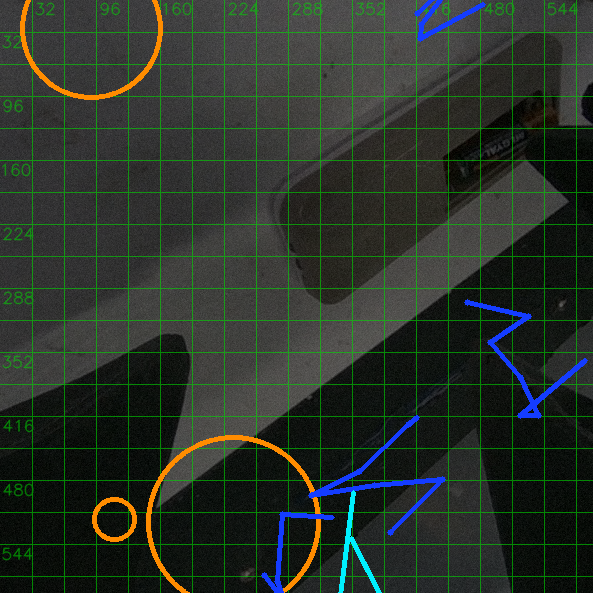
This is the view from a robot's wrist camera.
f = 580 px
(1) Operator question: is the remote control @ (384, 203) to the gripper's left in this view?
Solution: no
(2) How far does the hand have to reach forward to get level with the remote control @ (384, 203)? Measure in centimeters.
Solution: Roughly 5.8 centimetres ahead of the tips.
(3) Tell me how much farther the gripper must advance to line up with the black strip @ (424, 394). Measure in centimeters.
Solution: About 6.8 centimetres, forward only.
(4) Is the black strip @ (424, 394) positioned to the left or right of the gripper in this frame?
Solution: Right, that's it.
